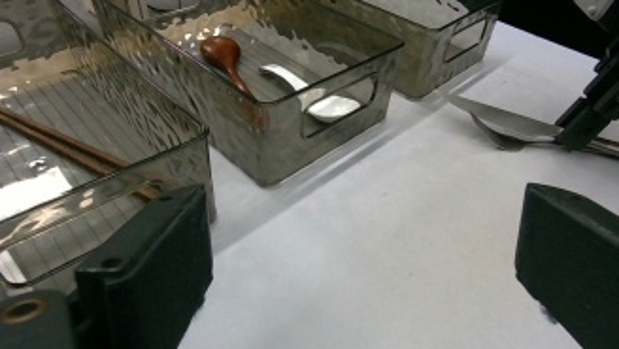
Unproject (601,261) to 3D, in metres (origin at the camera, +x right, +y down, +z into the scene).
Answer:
(0.050, 0.015, 0.068)

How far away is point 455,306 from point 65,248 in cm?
24.6

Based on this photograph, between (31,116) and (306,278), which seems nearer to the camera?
(306,278)

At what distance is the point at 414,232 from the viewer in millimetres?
288

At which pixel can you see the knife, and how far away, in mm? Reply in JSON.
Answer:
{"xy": [508, 121], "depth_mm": 374}

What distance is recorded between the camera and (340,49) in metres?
0.393

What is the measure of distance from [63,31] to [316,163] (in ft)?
0.859

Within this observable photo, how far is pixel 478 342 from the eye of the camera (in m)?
0.230

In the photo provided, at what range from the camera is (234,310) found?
23.9 centimetres

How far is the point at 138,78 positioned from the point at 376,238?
199mm

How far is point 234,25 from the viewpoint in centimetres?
50.4

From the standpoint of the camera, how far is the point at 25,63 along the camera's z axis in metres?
0.384

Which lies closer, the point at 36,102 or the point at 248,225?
the point at 248,225

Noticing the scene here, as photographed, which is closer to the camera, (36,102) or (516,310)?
(516,310)

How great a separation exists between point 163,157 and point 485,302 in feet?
0.690

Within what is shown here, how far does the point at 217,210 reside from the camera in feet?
0.963

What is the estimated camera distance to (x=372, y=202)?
30.7 cm

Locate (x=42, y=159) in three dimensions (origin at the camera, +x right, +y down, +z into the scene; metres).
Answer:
(-0.203, -0.011, 0.320)
